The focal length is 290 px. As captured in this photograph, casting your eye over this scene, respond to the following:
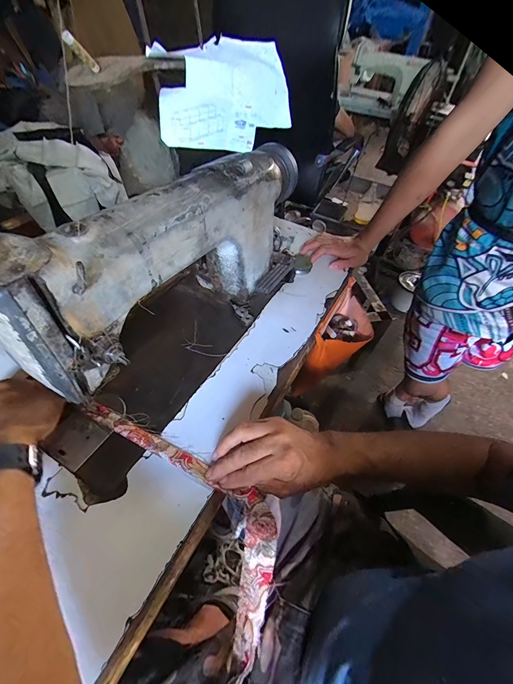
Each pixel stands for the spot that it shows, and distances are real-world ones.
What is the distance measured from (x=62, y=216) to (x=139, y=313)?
1202 mm

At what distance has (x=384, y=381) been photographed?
1410 millimetres

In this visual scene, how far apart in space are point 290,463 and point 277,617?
0.888ft

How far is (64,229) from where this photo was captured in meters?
0.24

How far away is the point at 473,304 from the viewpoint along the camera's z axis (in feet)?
2.23

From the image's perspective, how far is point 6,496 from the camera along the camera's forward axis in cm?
23.5

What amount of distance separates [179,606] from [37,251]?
0.89 metres

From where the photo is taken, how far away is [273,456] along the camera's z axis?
317 mm

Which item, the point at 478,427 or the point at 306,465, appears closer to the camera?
the point at 306,465

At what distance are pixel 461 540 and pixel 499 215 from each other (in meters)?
0.61

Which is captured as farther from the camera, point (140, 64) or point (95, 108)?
point (95, 108)

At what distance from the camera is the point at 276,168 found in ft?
1.51

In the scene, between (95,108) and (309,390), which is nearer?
(309,390)

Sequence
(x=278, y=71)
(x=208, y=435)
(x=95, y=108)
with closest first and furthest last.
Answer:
(x=208, y=435), (x=278, y=71), (x=95, y=108)

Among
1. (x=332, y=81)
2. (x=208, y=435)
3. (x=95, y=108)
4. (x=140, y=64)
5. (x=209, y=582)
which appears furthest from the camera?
(x=95, y=108)

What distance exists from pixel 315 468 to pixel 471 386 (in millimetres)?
1433

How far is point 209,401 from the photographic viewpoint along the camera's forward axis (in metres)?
0.41

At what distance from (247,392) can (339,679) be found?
0.32 meters

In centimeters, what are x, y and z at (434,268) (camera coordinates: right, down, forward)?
(42.9, -17.6, 71.7)

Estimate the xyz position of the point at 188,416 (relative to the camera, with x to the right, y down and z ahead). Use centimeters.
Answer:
(-9.1, 10.0, 39.1)

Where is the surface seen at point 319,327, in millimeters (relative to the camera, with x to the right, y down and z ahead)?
(113, -26, 531)

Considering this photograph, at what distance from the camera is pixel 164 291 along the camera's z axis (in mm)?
547

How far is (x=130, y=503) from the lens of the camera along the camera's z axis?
32.6 cm
